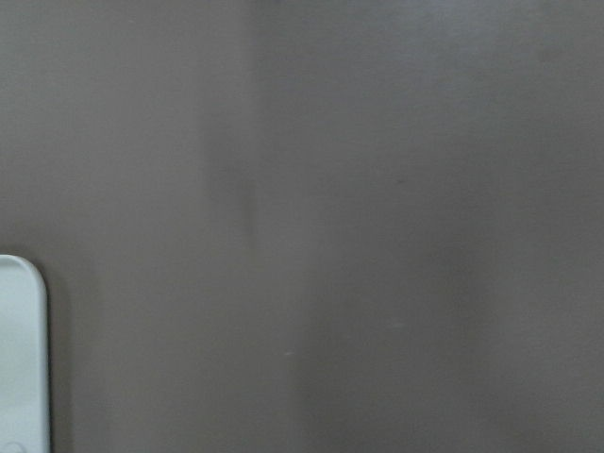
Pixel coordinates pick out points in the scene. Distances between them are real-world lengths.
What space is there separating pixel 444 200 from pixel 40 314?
327mm

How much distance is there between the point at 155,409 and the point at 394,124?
0.896 feet

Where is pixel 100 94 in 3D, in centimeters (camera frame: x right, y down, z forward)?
(-16.0, -10.3, 34.4)

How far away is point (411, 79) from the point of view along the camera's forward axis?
11.14 inches

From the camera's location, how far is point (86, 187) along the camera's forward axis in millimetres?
348

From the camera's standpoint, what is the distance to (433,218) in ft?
0.917

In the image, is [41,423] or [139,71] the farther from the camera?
[41,423]

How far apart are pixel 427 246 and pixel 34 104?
1.094ft

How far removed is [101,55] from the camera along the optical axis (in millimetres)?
343

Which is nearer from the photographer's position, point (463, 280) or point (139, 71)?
point (463, 280)

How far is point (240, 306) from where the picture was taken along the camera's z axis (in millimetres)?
315

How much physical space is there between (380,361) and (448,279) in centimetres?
7.0

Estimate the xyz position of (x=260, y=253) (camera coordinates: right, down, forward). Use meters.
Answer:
(-0.031, 0.020, 0.310)

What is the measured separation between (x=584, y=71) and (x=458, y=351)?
0.185m

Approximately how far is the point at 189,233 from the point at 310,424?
6.33 inches

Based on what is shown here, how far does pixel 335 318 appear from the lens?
0.297 m

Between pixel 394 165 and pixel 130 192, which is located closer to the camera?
pixel 394 165

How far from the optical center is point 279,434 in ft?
1.008

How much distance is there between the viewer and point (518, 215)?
26.7 centimetres

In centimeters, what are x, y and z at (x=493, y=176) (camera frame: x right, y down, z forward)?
(11.8, -3.0, 27.0)

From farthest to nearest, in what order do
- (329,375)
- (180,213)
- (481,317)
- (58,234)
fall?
(58,234) > (180,213) > (329,375) > (481,317)

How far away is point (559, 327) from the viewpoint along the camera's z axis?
261mm

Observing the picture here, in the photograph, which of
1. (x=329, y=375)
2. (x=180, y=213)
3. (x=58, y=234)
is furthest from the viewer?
(x=58, y=234)
